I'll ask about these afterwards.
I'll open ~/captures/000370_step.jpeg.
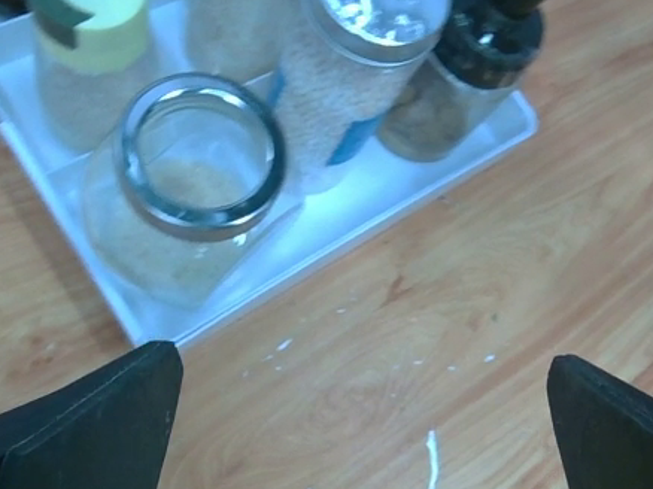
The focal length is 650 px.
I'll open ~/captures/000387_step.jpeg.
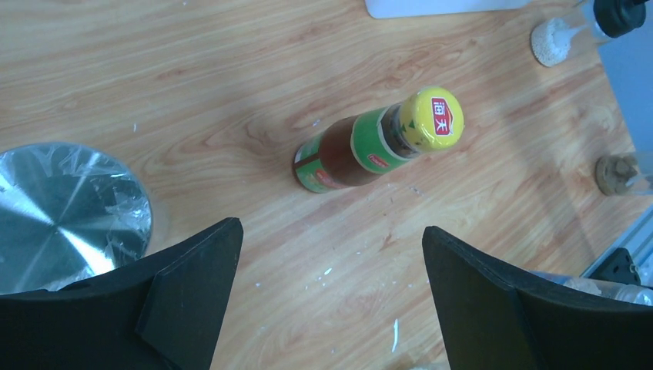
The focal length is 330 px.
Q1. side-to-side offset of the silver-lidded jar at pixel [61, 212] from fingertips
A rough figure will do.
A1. Left: 0.11 m.

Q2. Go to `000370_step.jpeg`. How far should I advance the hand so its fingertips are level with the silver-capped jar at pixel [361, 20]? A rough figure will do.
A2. 0.15 m.

